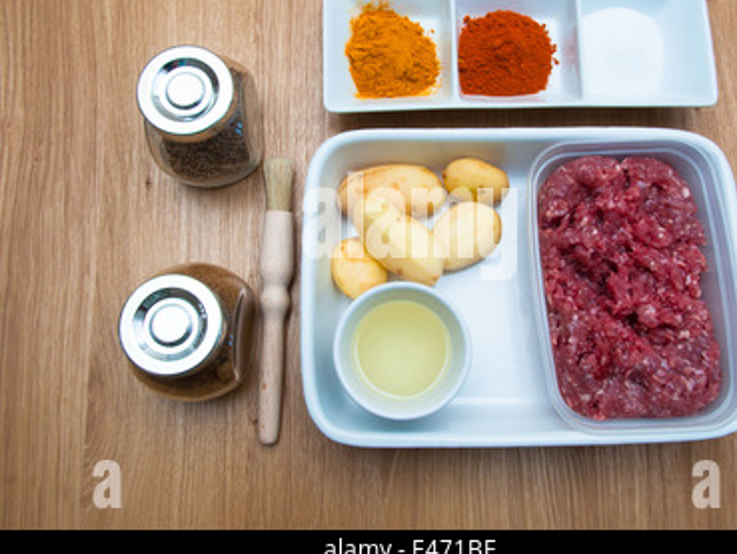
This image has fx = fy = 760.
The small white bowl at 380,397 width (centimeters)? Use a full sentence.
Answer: From the image, the width of the small white bowl at 380,397 is estimated at 8.6 cm.
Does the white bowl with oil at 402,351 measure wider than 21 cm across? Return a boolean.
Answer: False
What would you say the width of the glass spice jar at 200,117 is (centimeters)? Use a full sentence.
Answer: Measured across, the glass spice jar at 200,117 comes to 7.4 cm.
